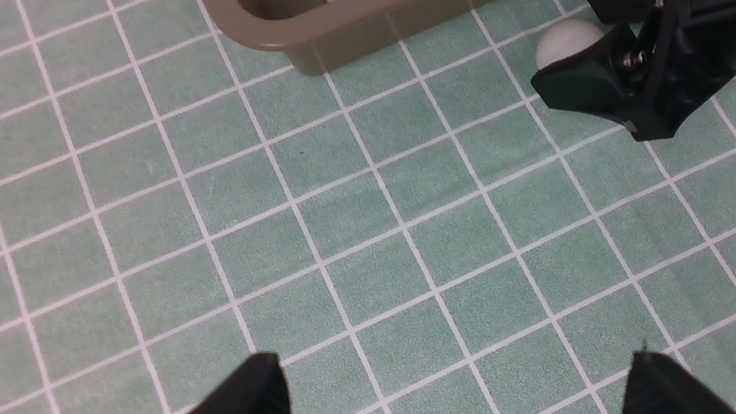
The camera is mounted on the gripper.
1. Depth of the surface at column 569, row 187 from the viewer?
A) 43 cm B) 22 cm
A) 43 cm
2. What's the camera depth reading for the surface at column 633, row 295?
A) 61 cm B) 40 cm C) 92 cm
B) 40 cm
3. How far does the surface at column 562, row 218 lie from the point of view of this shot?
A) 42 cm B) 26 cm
A) 42 cm
